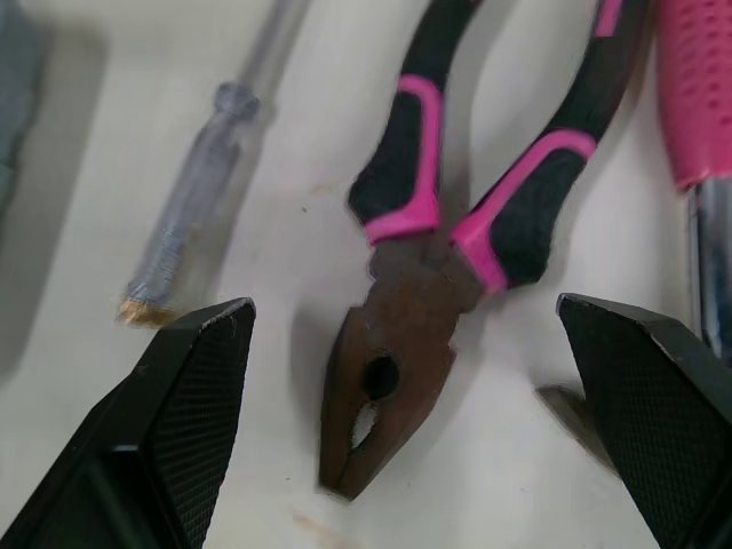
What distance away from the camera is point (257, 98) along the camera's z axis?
0.12 meters

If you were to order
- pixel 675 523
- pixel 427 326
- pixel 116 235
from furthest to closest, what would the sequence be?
pixel 116 235 > pixel 427 326 > pixel 675 523

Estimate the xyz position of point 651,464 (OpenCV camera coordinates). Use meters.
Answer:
(0.045, 0.030, 0.071)

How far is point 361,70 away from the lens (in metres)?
0.12

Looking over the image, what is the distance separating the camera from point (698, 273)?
3.93 inches

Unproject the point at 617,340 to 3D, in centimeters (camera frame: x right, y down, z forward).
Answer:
(4.4, 1.1, 7.9)

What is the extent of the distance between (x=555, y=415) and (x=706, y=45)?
0.311 ft

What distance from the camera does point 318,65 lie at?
0.13 meters

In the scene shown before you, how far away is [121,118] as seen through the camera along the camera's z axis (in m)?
0.13

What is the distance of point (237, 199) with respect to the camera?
11.8 centimetres

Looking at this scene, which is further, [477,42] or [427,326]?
[477,42]

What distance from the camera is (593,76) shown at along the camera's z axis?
10.6cm

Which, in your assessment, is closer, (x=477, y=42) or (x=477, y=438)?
(x=477, y=438)

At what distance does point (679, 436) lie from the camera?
0.210ft

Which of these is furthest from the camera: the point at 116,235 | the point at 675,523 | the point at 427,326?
the point at 116,235

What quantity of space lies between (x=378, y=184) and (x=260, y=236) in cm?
3.4

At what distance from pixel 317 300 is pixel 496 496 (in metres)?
0.06

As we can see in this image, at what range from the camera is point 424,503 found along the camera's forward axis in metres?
0.10

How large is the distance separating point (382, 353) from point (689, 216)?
0.257ft

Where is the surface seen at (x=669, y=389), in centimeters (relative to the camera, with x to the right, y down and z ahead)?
(4.4, 1.7, 6.5)

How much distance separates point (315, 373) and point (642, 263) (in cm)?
8.1

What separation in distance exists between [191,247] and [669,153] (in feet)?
0.40

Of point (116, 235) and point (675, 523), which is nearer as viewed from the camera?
point (675, 523)
